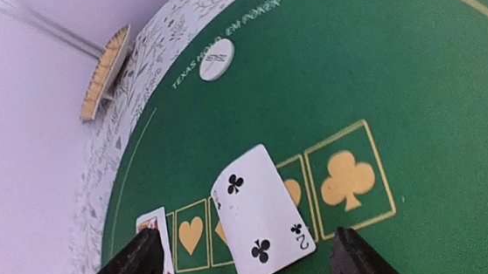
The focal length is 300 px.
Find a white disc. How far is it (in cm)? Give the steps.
Location: (215, 63)
Edge pixels: (203, 78), (230, 42)
Span in the image = √((230 − 203)² + (78 − 42)²) = 45 px
True span ≈ 4.5 cm
Depth = focal length × true span ÷ span in the image = 300 × 4.5 ÷ 45 = 30.0 cm
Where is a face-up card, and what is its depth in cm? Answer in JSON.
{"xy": [265, 230], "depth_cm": 16.6}
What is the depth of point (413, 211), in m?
0.117
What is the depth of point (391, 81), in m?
0.155
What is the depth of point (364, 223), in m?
0.131
